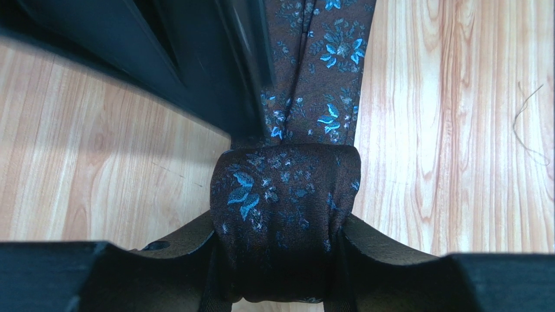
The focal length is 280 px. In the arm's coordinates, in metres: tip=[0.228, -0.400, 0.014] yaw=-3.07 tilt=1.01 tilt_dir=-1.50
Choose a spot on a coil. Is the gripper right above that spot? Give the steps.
Coil: at (283, 208)
Spot straight below the gripper: (279, 194)
Error right in the picture: about 0.003 m
Error up in the picture: about -0.004 m
Picture right, in the arm's axes = (cos(yaw), sin(yaw)) = (cos(-3.07), sin(-3.07)) = (-0.997, -0.072)
Picture up, in the arm's axes = (-sin(yaw), cos(yaw)) = (0.072, -0.997)
Move = error right * picture right + error up * picture up = 0.003 * (-0.997, -0.072) + (-0.004) * (0.072, -0.997) = (-0.003, 0.004) m
New position = tip + move = (0.228, -0.400) + (-0.003, 0.004) = (0.225, -0.396) m
Distance to move = sqrt((-0.003)^2 + 0.004^2) = 0.005 m
Lined up (within 0.02 m)? 0.005 < 0.02, so yes
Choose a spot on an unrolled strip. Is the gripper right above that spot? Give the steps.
Unrolled strip: at (326, 65)
Spot straight below the gripper: (279, 194)
Error right in the picture: about 0.024 m
Error up in the picture: about 0.065 m
Picture right, in the arm's axes = (cos(yaw), sin(yaw)) = (cos(-3.07), sin(-3.07)) = (-0.997, -0.072)
Picture up, in the arm's axes = (-sin(yaw), cos(yaw)) = (0.072, -0.997)
Move = error right * picture right + error up * picture up = 0.024 * (-0.997, -0.072) + 0.065 * (0.072, -0.997) = (-0.019, -0.067) m
New position = tip + move = (0.228, -0.400) + (-0.019, -0.067) = (0.209, -0.467) m
Distance to move = sqrt((-0.019)^2 + (-0.067)^2) = 0.070 m
Lined up (within 0.02 m)? 0.070 >= 0.02, so no
